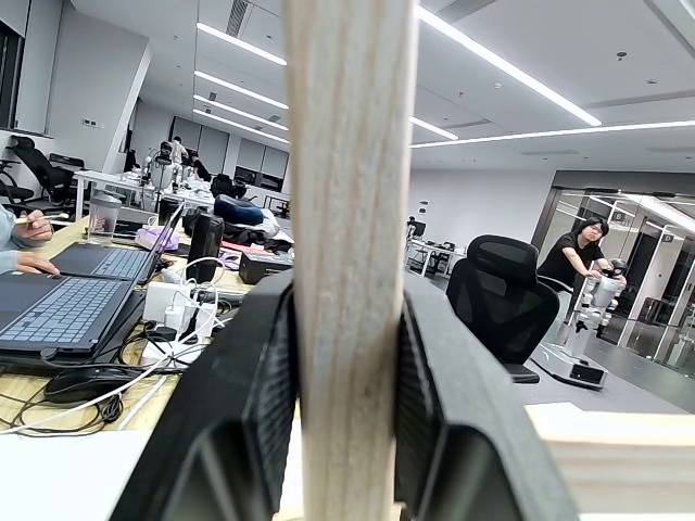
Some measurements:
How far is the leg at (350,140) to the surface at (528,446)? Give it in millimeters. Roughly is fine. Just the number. 60
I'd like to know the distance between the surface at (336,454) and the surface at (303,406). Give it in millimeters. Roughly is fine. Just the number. 15
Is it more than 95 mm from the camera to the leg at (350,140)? no
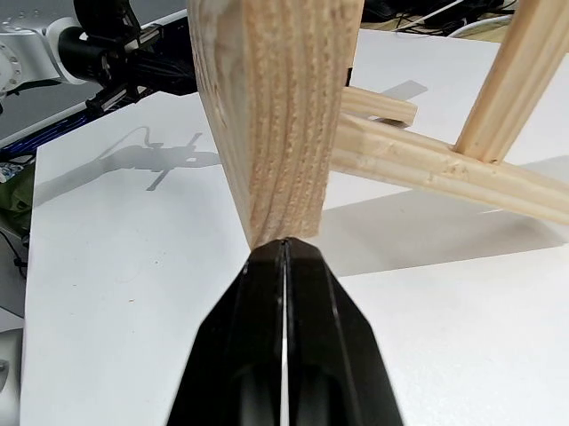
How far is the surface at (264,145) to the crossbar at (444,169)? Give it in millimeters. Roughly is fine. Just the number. 105
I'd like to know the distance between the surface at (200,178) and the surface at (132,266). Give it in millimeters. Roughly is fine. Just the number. 137
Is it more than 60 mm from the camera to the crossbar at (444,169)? yes
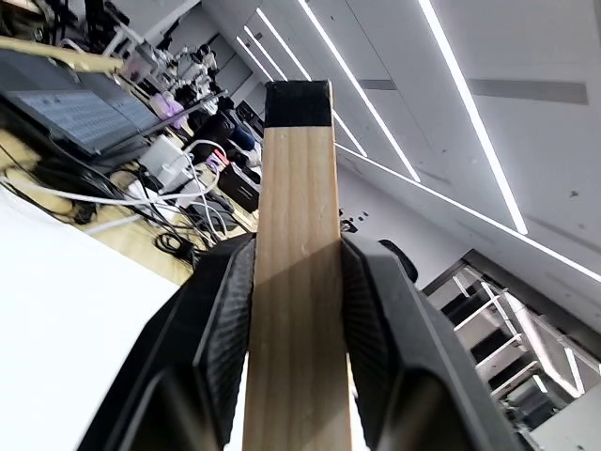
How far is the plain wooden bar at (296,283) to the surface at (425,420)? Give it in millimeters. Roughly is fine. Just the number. 47
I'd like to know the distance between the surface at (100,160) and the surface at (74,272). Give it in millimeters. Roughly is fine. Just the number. 287
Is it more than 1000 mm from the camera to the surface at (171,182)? no
